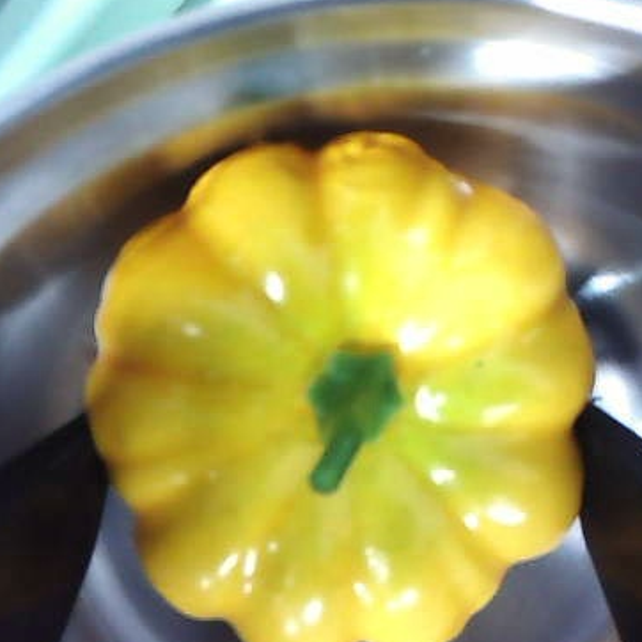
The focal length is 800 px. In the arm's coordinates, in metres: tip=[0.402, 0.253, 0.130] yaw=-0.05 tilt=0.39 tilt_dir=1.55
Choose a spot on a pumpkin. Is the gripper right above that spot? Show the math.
Pumpkin: at (350, 392)
Where the gripper would land: (343, 432)
Gap right in the picture ≈ 0.000 m
Gap up in the picture ≈ 0.011 m
Picture right, in the arm's axes = (cos(yaw), sin(yaw)) = (cos(-0.05), sin(-0.05)) = (0.999, -0.050)
Picture up, in the arm's axes = (-sin(yaw), cos(yaw)) = (0.050, 0.999)
Move = gap right × picture right + gap up × picture up = 0.000 × (0.999, -0.050) + 0.011 × (0.050, 0.999) = (0.001, 0.011) m
Target = tip + move = (0.402, 0.253) + (0.001, 0.011) = (0.403, 0.264) m
Length of the move = √(0.001² + 0.011²) = 0.011 m
Lined up (within 0.02 m)? 0.011 < 0.02, so yes
